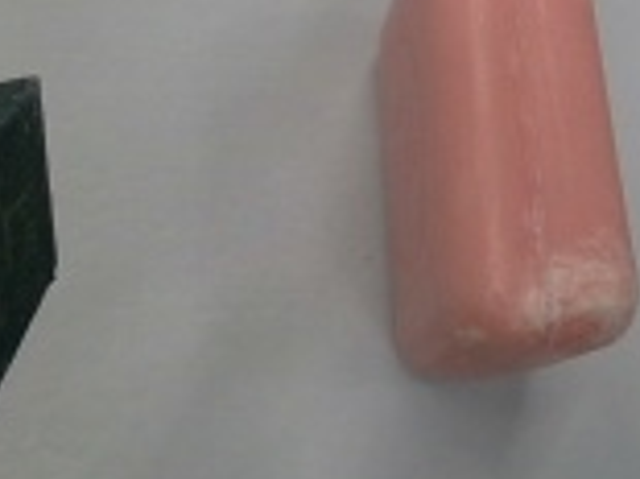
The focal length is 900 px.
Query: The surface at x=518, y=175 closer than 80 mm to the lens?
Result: no
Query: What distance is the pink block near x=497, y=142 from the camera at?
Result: roughly 140 mm
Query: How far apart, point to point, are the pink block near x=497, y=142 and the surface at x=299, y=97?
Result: roughly 66 mm
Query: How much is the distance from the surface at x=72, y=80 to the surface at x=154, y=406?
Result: roughly 71 mm
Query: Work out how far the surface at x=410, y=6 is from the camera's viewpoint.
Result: roughly 161 mm
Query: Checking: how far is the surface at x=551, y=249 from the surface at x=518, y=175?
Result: roughly 12 mm
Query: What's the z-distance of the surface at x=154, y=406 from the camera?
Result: roughly 175 mm
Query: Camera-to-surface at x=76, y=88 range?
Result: roughly 190 mm
